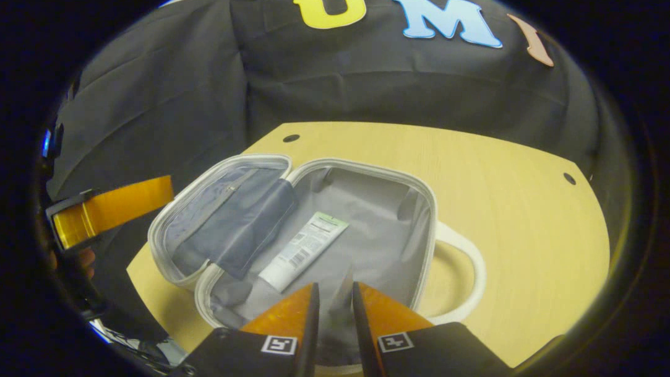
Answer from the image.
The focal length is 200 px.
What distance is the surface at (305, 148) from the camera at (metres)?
About 0.526 metres.

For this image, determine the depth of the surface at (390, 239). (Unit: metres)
About 0.257 metres.

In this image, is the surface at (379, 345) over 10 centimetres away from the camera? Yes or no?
No.

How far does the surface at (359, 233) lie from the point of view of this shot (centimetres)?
About 27.6 centimetres.

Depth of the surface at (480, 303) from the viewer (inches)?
About 6.0 inches.

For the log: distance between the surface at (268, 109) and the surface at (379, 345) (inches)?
About 42.4 inches.

